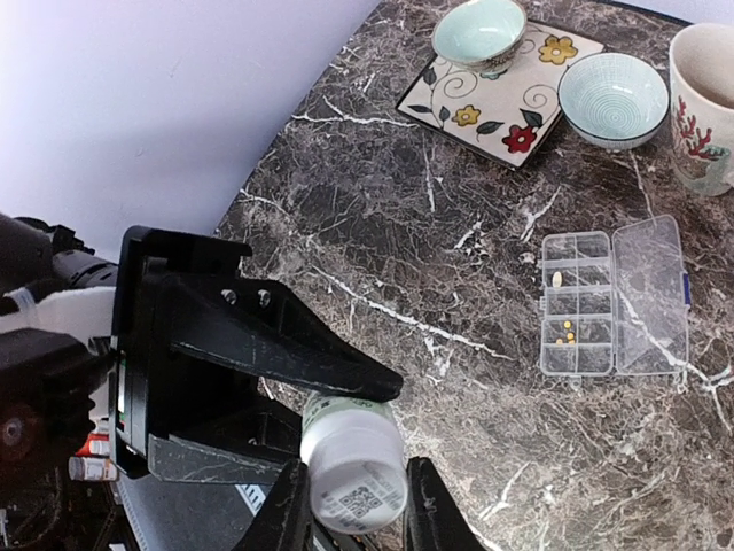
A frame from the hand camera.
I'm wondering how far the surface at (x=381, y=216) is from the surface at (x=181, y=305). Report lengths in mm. 378 mm.
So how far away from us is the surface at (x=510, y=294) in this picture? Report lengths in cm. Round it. 36 cm.
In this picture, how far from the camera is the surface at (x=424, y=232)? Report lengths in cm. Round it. 43 cm.
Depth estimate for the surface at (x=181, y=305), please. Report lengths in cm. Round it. 11 cm.
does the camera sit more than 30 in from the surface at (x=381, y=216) No.
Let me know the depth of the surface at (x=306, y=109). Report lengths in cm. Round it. 63 cm.
